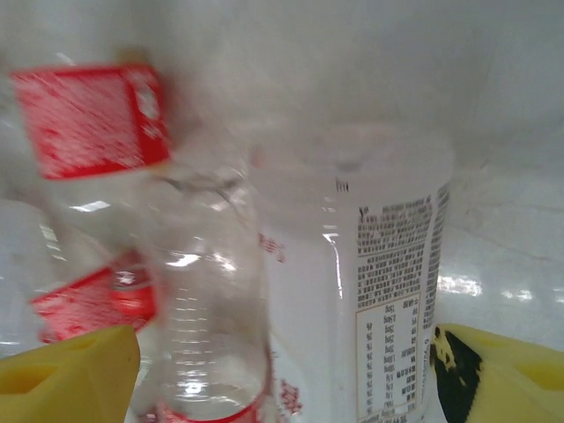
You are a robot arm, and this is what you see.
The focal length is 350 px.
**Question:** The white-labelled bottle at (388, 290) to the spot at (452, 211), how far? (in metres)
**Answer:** They're about 0.058 metres apart.

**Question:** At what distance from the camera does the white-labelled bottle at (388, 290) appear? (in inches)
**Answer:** Close to 4.3 inches.

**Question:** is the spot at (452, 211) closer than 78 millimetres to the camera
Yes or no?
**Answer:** no

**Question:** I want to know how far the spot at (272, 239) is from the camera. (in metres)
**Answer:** The camera is 0.110 metres from the spot at (272, 239).

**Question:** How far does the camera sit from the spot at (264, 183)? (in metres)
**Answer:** That's 0.103 metres.

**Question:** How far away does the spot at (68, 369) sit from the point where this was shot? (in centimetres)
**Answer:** The camera is 6.7 centimetres from the spot at (68, 369).

